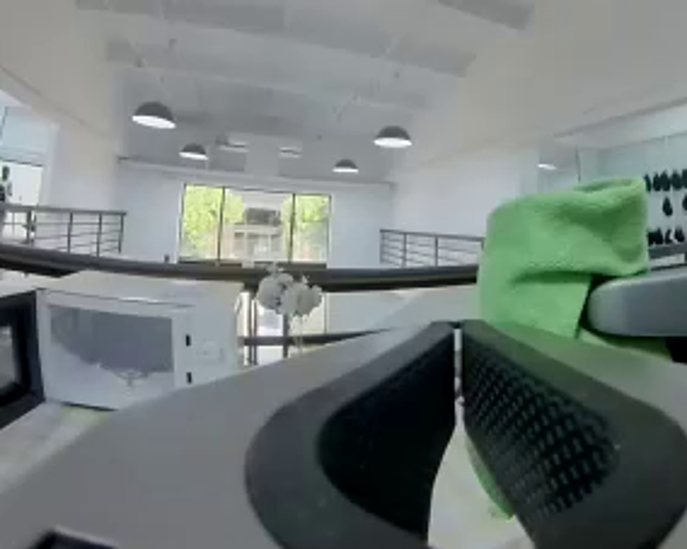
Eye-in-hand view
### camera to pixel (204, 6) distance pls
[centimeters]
370.2

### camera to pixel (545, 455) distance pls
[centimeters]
7.6

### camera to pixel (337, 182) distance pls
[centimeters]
661.1

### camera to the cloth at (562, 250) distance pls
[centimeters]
13.6

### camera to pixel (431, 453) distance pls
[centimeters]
10.8

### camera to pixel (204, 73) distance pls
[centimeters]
478.2

